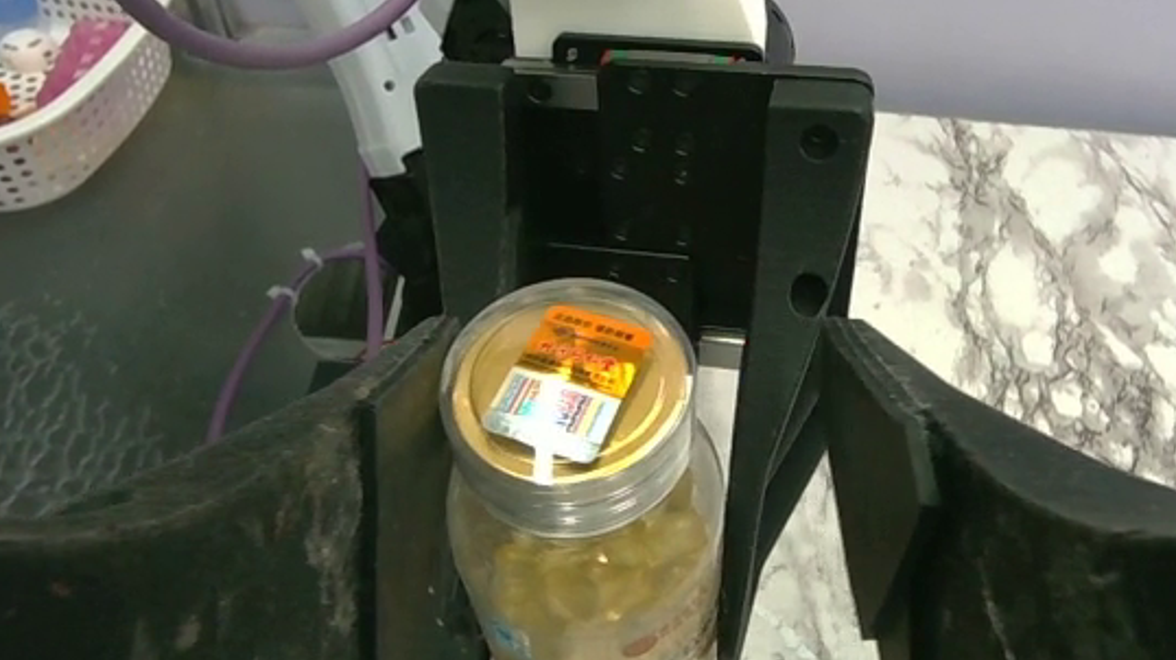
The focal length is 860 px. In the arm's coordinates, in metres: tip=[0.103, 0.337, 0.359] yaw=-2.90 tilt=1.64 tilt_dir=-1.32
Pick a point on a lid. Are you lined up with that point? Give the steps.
Lid: at (571, 376)
Going straight down, the gripper lands at: (644, 332)
Offset right in the image ≈ -0.012 m
Offset up in the image ≈ -0.016 m
Image right, in the arm's axes = (cos(yaw), sin(yaw)) = (cos(-2.90), sin(-2.90)) = (-0.971, -0.239)
Image up, in the arm's axes = (-sin(yaw), cos(yaw)) = (0.239, -0.971)
Move = offset right * image right + offset up * image up = -0.012 * (-0.971, -0.239) + (-0.016) * (0.239, -0.971) = (0.008, 0.018) m
Target = tip + move = (0.103, 0.337) + (0.008, 0.018) = (0.111, 0.355) m
Distance to move = sqrt(0.008^2 + 0.018^2) = 0.01970 m
Lined up (within 0.02 m)? 0.01970 < 0.02, so yes
